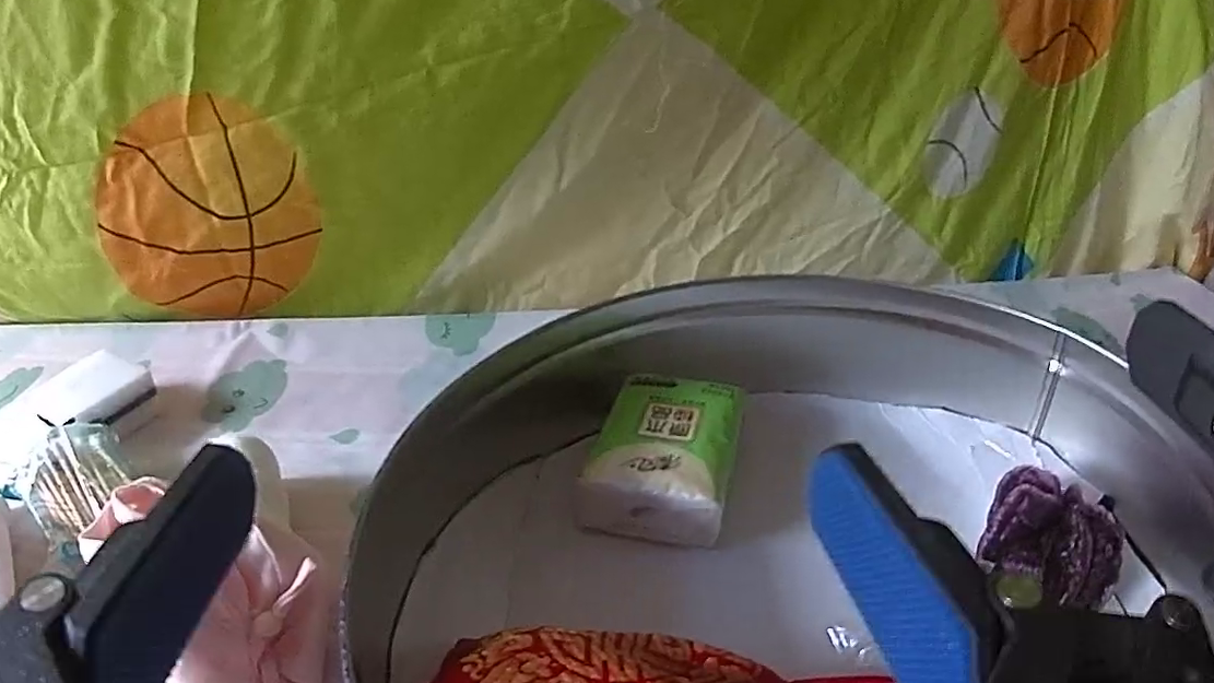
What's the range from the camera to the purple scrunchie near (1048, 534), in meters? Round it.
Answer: 0.15 m
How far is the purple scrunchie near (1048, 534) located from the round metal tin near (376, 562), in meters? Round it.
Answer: 0.20 m
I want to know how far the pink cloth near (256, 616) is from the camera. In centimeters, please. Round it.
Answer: 17 cm
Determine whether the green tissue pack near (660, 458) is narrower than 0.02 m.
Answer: No
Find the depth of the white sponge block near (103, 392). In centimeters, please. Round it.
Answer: 28 cm
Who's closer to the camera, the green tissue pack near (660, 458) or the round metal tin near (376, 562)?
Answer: The round metal tin
